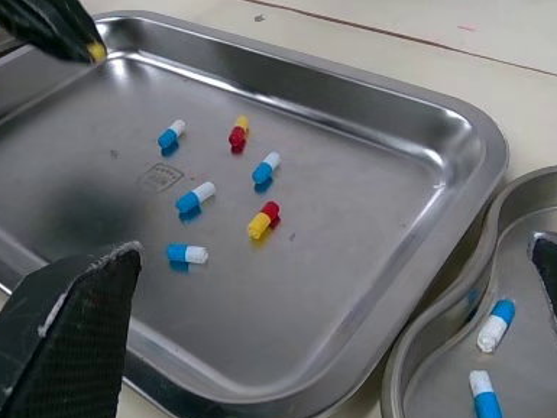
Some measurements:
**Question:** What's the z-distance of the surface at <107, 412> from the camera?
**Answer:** about 8.3 cm

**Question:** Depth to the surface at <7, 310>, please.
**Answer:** about 7.2 cm

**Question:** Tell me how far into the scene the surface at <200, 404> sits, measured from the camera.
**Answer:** about 17.6 cm

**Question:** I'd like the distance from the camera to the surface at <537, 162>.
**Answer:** about 27.9 cm

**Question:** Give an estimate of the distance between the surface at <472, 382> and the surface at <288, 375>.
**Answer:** about 6.5 cm

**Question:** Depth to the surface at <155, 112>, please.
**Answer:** about 34.8 cm

